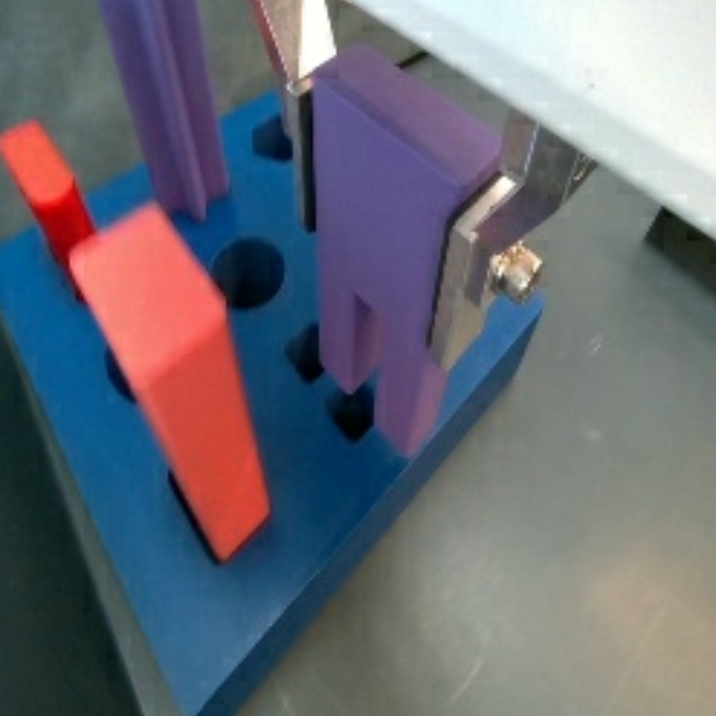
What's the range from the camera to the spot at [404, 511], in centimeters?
about 25.2 cm
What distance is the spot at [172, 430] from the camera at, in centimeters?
about 11.9 cm
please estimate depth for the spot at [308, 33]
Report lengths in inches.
about 5.2 in
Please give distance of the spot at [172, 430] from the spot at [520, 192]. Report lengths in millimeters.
about 97 mm
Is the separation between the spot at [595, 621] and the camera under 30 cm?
yes
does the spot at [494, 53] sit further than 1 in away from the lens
yes
